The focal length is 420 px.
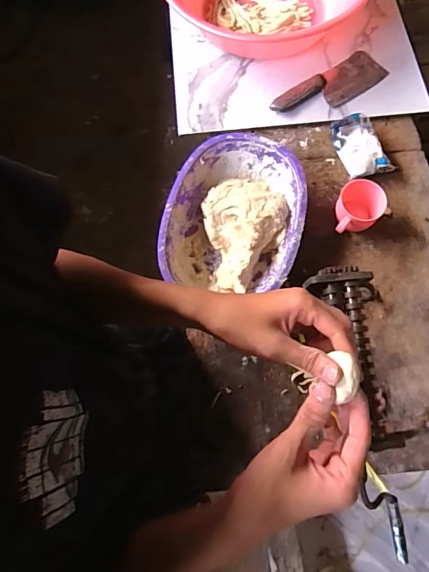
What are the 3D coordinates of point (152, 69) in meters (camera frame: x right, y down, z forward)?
(-0.268, -0.929, 1.722)

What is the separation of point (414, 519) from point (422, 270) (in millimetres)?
1041

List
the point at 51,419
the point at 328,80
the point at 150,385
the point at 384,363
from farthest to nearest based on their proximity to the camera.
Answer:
the point at 328,80 → the point at 384,363 → the point at 150,385 → the point at 51,419

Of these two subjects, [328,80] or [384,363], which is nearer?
[384,363]

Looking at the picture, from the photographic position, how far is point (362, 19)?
82.2cm

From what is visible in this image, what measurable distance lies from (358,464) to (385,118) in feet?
2.204

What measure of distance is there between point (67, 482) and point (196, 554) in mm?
117

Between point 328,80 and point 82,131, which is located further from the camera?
point 82,131

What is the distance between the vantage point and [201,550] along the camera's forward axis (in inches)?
13.72

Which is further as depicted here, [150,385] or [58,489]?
[150,385]

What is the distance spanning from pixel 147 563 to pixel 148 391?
0.182 m

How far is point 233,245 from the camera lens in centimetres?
69.6

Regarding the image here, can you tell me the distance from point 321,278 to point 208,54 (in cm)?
60.7

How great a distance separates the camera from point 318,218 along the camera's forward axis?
0.727 m

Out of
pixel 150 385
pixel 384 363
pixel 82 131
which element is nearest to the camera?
pixel 150 385

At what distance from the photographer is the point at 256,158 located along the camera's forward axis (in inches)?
28.47

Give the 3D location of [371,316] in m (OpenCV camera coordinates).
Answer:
(0.259, 0.049, 0.686)

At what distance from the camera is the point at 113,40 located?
1.734 meters

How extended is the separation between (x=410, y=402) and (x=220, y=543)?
1.393 feet

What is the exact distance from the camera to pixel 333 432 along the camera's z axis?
399 mm

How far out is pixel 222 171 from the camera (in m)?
0.747

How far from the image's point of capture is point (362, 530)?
1.364 meters

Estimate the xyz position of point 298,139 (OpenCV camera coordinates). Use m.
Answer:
(0.161, -0.280, 0.767)
